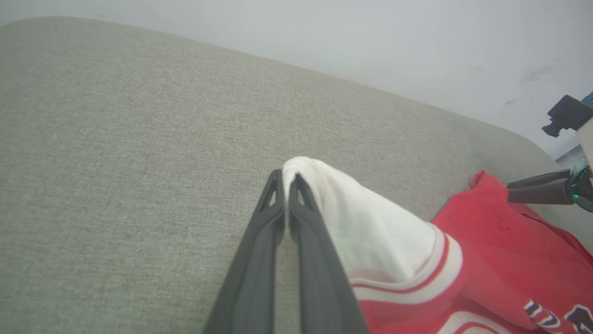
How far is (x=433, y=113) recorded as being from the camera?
0.41m

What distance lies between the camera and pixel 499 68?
59.1cm

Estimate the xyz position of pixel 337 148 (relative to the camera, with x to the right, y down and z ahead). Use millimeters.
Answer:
(48, -11, 258)

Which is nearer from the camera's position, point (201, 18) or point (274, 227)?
point (274, 227)

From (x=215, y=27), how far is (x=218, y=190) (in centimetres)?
46.1

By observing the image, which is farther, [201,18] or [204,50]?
[201,18]

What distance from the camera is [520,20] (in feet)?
1.65

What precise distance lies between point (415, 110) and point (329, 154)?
24.4 centimetres

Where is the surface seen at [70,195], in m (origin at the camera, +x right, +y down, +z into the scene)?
(-0.152, 0.025, 0.148)

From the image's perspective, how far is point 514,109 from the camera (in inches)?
27.20

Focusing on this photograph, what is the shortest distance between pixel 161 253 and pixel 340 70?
561 millimetres

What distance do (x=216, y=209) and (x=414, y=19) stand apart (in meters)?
0.58

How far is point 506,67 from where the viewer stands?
0.59m

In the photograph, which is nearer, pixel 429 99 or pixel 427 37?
pixel 427 37

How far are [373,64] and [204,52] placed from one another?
419mm

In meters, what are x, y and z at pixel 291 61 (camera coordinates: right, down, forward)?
(-0.008, -0.237, 0.561)

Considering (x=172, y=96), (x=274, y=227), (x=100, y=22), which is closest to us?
(x=274, y=227)

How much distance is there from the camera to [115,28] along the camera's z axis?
0.32 meters

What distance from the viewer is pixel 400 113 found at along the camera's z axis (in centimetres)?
36.9

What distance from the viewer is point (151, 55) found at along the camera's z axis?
288 mm

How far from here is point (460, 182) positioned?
28.6 cm

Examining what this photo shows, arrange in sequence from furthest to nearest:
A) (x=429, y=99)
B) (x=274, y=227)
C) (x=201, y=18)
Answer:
1. (x=429, y=99)
2. (x=201, y=18)
3. (x=274, y=227)

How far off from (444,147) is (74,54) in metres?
0.49
